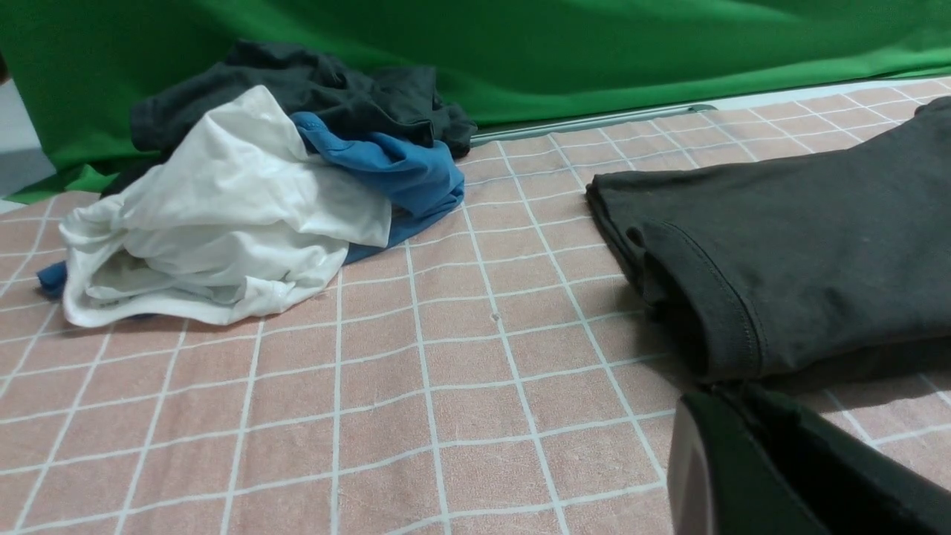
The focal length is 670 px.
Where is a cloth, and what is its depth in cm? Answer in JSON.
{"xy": [212, 246], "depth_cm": 41.9}
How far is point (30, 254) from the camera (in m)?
0.520
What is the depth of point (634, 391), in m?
0.339
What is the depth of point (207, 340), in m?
0.408
